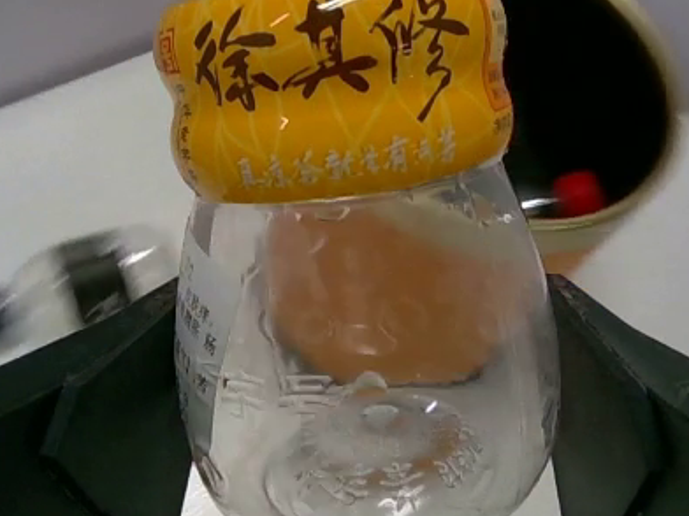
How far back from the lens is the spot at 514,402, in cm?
Around 11.8 cm.
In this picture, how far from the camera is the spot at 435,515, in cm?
Around 11.8 cm.
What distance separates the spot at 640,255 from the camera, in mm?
Around 642 mm.
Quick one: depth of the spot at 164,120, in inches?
Around 24.4 in.
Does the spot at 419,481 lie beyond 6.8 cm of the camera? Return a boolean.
True
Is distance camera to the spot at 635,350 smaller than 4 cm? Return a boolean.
False
